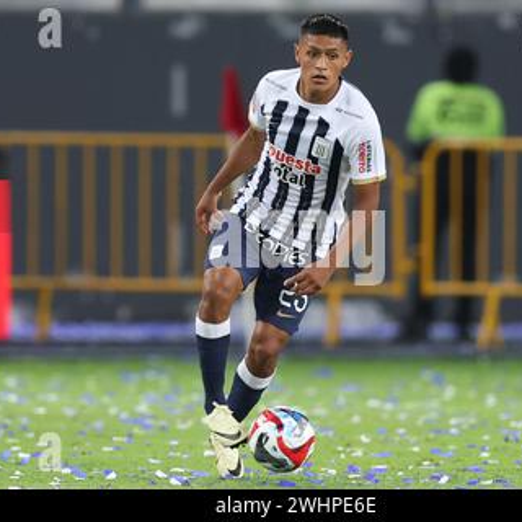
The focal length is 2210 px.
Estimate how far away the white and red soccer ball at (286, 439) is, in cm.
944.5
